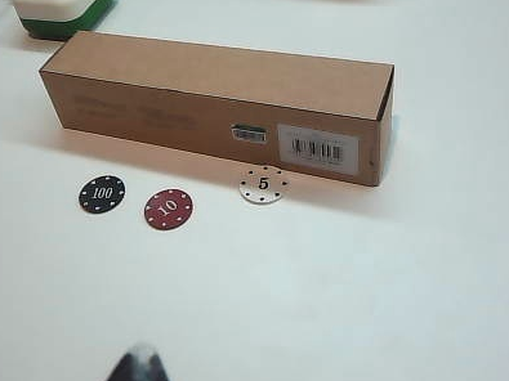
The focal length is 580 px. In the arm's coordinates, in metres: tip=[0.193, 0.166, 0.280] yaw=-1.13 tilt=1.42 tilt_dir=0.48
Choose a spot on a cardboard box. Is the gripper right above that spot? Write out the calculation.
Cardboard box: pixel (220, 104)
Going straight down, the gripper lands: below the picture
Offset right in the picture ≈ -0.016 m
Offset up in the picture ≈ 0.304 m
Picture right, in the arm's axes = (cos(yaw), sin(yaw)) = (cos(-1.13), sin(-1.13)) = (0.427, -0.904)
Picture up, in the arm's axes = (-sin(yaw), cos(yaw)) = (0.904, 0.427)
Move = offset right × picture right + offset up × picture up = -0.016 × (0.427, -0.904) + 0.304 × (0.904, 0.427) = (0.268, 0.144) m
Target = tip + move = (0.193, 0.166) + (0.268, 0.144) = (0.461, 0.310) m
Length of the move = √(0.268² + 0.144²) = 0.304 m
Lined up (within 0.02 m)? 0.304 ≥ 0.02, so no
